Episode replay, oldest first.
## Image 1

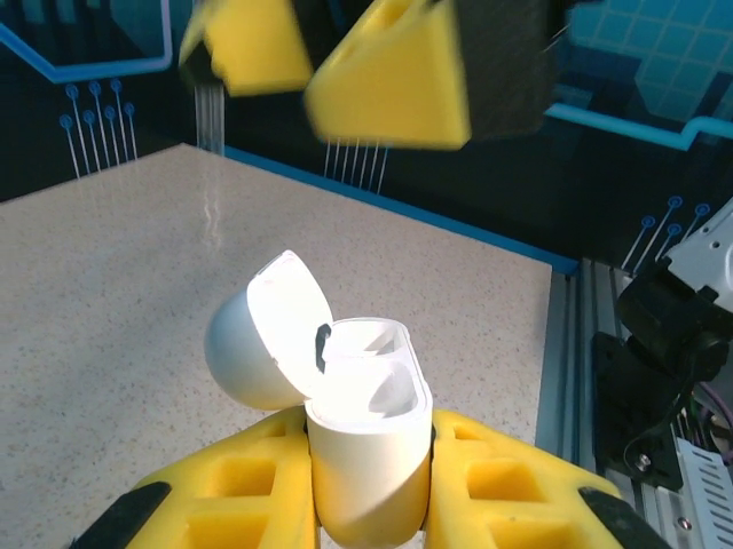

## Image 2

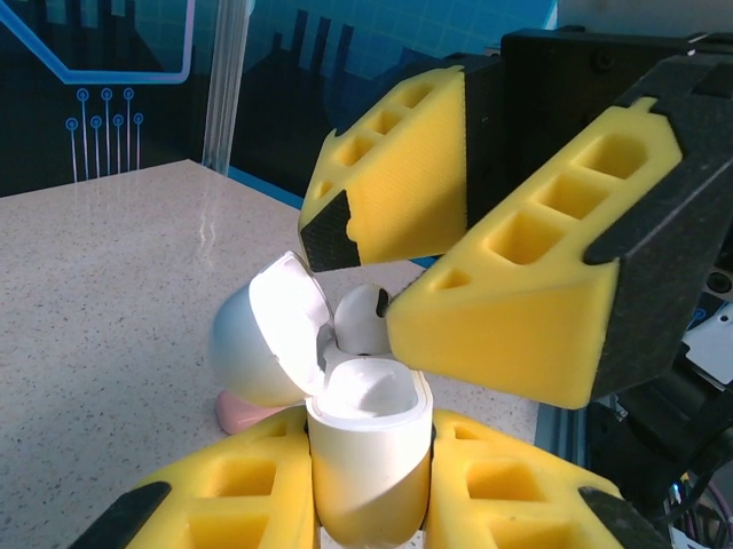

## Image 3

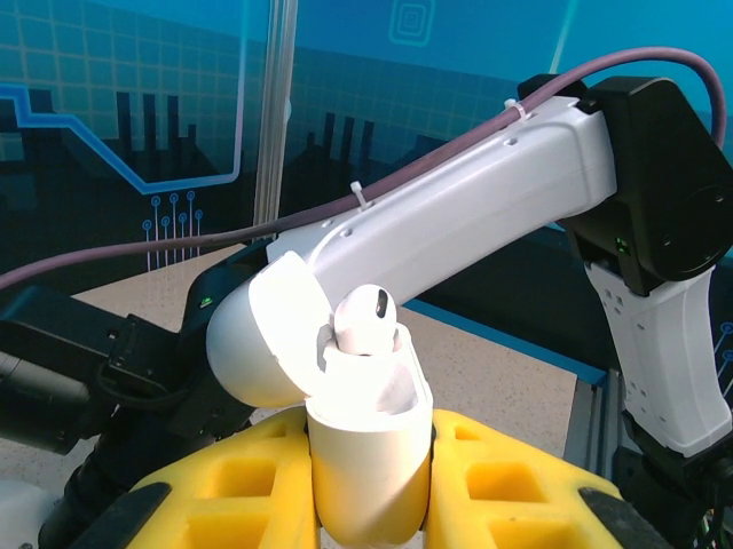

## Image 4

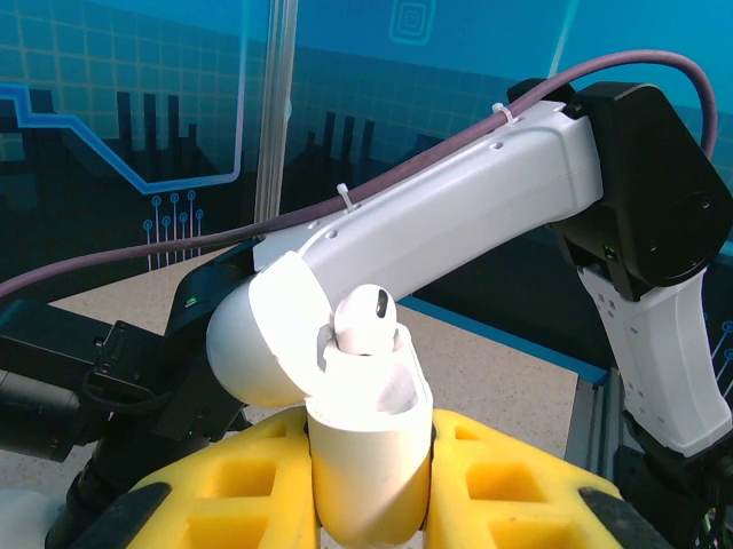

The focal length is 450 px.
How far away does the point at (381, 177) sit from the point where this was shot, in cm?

About 23.7 cm

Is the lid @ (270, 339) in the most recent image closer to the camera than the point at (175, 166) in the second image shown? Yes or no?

Yes

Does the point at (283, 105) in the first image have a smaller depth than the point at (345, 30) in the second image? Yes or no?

No

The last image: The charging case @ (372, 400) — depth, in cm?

About 7.4 cm

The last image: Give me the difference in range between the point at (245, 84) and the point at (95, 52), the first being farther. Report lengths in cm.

About 24.2 cm

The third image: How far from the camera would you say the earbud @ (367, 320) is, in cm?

About 9.6 cm

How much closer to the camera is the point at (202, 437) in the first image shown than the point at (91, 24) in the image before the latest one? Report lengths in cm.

22.9 cm

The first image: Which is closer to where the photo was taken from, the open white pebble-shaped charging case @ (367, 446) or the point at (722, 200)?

The open white pebble-shaped charging case @ (367, 446)

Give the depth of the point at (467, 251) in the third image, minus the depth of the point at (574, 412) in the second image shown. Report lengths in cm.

-29.3 cm

